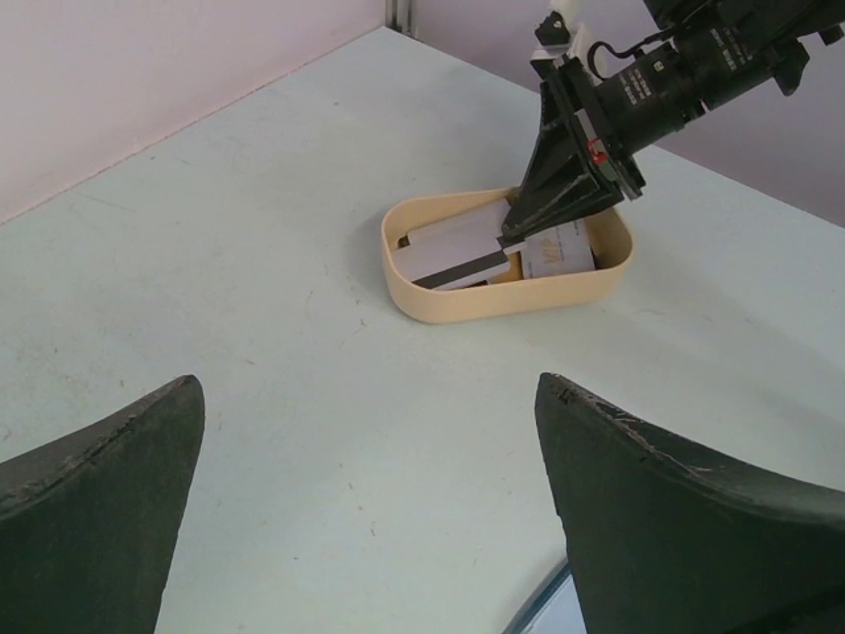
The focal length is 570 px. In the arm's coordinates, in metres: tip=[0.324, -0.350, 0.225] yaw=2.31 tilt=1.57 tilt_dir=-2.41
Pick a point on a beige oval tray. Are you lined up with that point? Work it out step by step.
Beige oval tray: pixel (436, 307)
Spot straight below the gripper: (370, 597)
Error right in the picture ≈ 0.047 m
Error up in the picture ≈ 0.186 m
Picture right, in the arm's axes = (cos(yaw), sin(yaw)) = (cos(2.31), sin(2.31)) = (-0.674, 0.739)
Picture up, in the arm's axes = (-sin(yaw), cos(yaw)) = (-0.739, -0.674)
Move = error right · picture right + error up · picture up = 0.047 · (-0.674, 0.739) + 0.186 · (-0.739, -0.674) = (-0.169, -0.091) m
Goal = tip + move = (0.324, -0.350) + (-0.169, -0.091) = (0.155, -0.441) m
Distance to move = √((-0.169)² + (-0.091)²) = 0.192 m
Lined up (within 0.02 m)? 0.192 ≥ 0.02, so no
